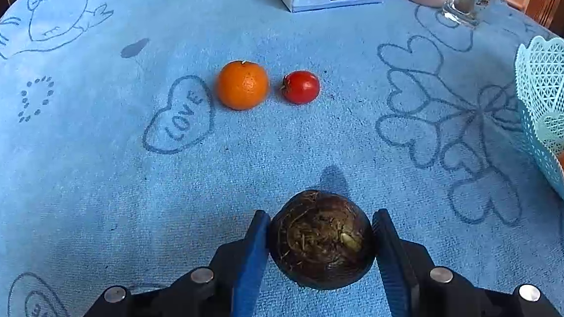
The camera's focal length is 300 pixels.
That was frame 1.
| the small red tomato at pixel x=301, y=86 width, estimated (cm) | 2.8 |
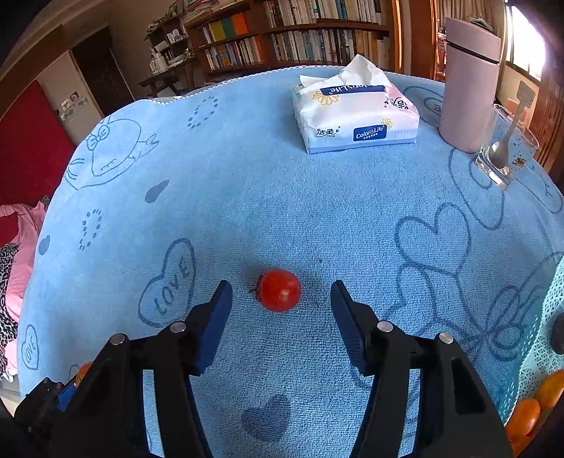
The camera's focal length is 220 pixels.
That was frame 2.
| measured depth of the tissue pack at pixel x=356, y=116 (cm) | 17.2 |
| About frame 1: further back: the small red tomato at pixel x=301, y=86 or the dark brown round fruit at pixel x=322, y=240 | small red tomato |
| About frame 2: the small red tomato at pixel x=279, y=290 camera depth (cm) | 12.4 |
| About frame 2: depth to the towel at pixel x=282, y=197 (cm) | 18.1 |
